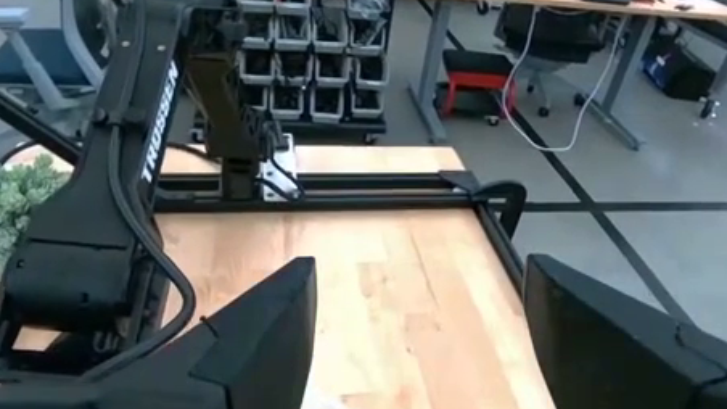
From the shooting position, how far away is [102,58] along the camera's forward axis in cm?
202.5

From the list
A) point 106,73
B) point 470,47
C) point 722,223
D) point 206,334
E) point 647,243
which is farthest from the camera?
point 470,47

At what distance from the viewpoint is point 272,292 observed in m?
0.086

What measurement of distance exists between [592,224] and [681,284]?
1.357ft

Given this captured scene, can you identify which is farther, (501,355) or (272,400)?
(501,355)

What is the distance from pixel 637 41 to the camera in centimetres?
293.0

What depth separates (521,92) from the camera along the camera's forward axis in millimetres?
3316

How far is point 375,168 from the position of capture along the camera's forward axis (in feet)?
2.892

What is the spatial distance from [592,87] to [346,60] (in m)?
1.923

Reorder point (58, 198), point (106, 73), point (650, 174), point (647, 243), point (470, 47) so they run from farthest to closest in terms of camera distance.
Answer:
point (470, 47)
point (650, 174)
point (647, 243)
point (106, 73)
point (58, 198)

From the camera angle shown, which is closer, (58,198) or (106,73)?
(58,198)

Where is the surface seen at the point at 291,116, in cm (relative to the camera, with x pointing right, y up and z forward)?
(-33.2, 40.8, 241.5)

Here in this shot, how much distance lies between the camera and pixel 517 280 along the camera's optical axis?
698mm

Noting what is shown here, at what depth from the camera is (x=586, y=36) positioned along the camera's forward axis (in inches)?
113.39

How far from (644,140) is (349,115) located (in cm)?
178.9

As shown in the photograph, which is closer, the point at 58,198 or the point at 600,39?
the point at 58,198

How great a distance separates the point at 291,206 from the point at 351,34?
1689 mm

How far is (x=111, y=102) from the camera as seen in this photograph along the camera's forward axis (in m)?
0.331

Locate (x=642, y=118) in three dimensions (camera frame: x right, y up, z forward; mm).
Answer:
(1765, 545, 3250)

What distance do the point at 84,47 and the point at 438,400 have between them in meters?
1.896

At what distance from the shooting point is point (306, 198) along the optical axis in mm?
780

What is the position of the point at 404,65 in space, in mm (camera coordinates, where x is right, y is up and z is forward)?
(269, 914, 3394)

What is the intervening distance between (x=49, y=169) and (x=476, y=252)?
0.553 meters
